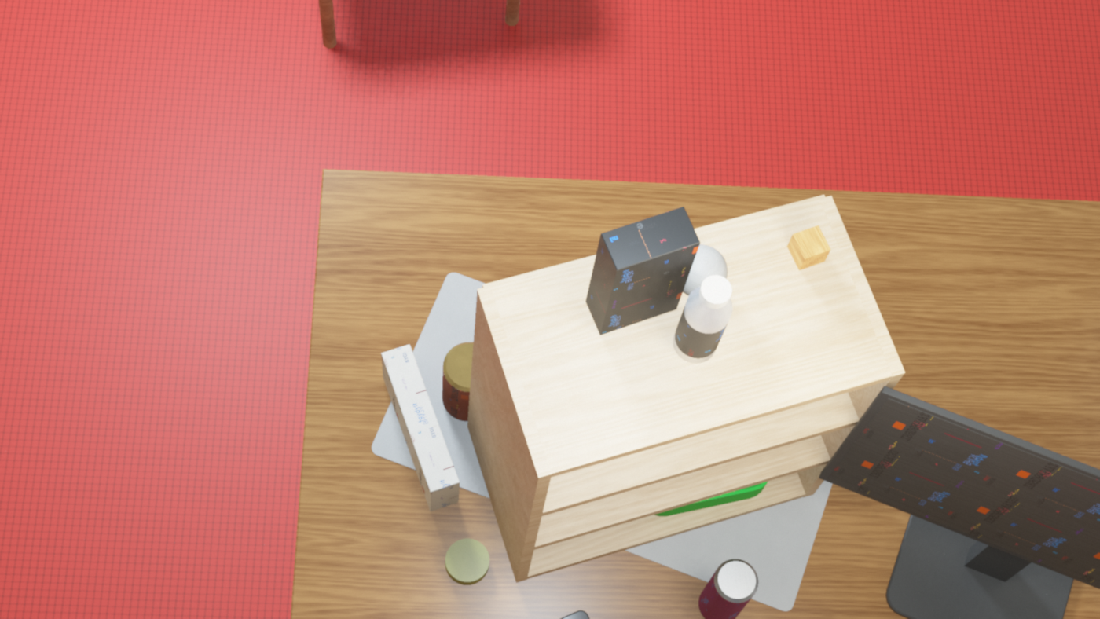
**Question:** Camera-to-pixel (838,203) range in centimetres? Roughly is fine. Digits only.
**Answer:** 235

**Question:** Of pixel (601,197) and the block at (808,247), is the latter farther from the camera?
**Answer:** No

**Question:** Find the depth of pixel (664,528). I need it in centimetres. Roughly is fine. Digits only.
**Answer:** 214

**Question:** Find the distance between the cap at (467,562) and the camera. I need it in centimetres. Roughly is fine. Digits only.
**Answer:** 210

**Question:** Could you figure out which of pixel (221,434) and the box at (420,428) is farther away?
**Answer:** pixel (221,434)

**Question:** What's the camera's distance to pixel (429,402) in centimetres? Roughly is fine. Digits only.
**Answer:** 210

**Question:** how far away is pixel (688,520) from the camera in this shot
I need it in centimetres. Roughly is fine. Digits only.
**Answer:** 214

